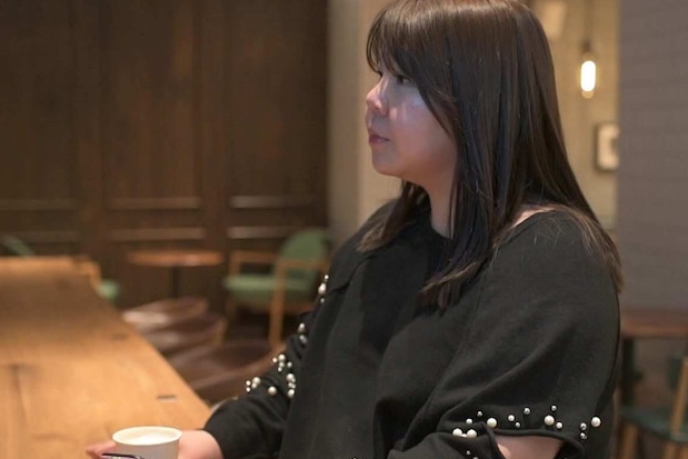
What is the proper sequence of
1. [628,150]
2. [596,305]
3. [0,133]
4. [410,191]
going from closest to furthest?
[596,305] → [410,191] → [628,150] → [0,133]

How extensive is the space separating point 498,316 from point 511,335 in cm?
3

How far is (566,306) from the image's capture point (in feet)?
4.07

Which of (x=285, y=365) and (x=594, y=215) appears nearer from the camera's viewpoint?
(x=594, y=215)

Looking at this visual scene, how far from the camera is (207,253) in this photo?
26.9 ft

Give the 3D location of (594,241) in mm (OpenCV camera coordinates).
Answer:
(310, 15, 1308)

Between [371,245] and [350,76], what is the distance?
678cm

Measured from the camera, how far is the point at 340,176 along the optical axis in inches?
337

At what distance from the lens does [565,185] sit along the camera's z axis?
139 cm

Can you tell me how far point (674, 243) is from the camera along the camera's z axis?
4.67 meters

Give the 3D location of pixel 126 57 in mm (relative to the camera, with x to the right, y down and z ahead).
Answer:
(-1672, -1322, 8249)

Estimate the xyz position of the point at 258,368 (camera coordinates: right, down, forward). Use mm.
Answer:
(-264, 429, 3279)

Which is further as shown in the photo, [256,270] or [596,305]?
[256,270]

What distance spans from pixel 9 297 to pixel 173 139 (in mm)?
4728

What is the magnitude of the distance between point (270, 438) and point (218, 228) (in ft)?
22.9

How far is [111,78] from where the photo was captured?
823 cm

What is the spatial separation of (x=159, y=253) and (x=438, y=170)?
6734mm

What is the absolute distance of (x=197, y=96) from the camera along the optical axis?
8.45 meters

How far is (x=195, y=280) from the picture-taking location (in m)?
8.50

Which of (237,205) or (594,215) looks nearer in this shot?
(594,215)

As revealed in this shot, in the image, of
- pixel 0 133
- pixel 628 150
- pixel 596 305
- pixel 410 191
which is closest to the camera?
pixel 596 305

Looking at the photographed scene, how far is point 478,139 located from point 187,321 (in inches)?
132

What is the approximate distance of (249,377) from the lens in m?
3.16
